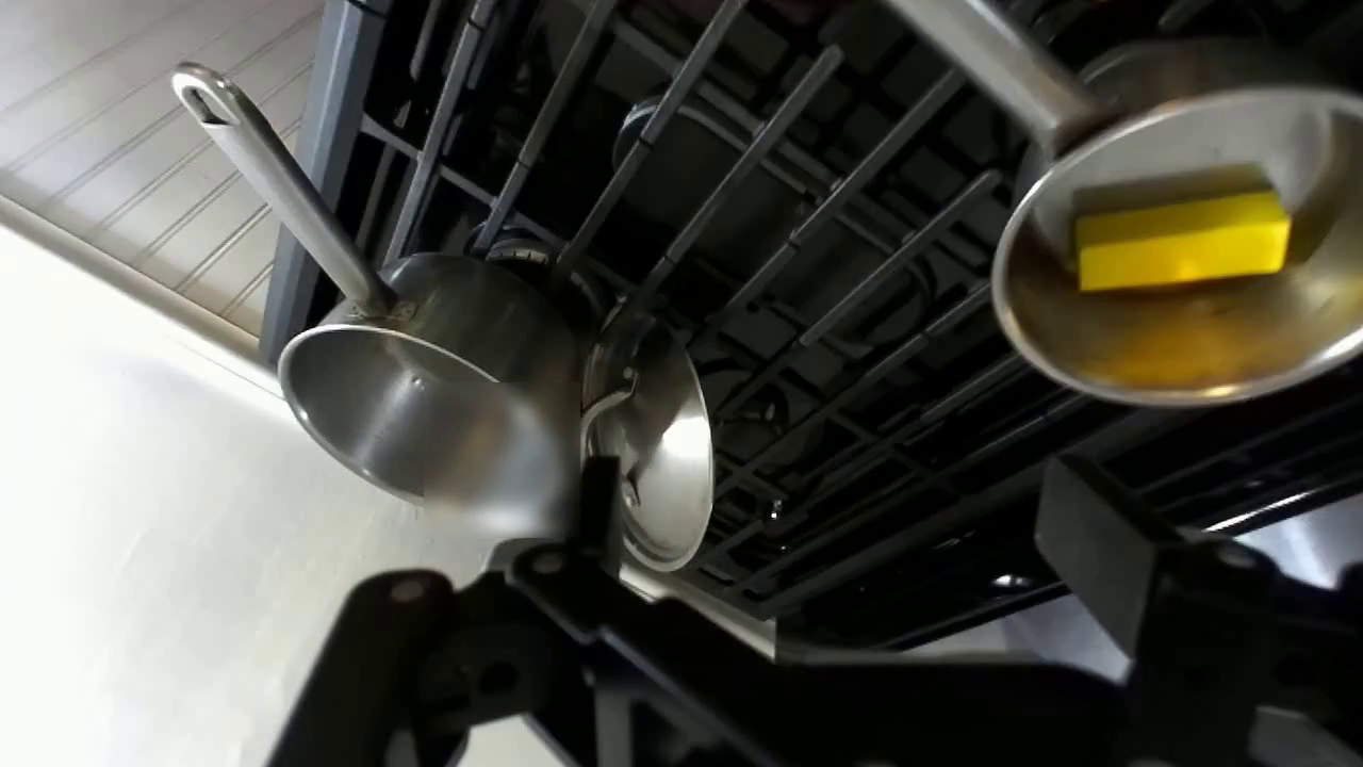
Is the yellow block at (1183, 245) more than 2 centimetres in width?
yep
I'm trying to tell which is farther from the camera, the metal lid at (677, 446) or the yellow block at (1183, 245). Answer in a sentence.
It's the metal lid.
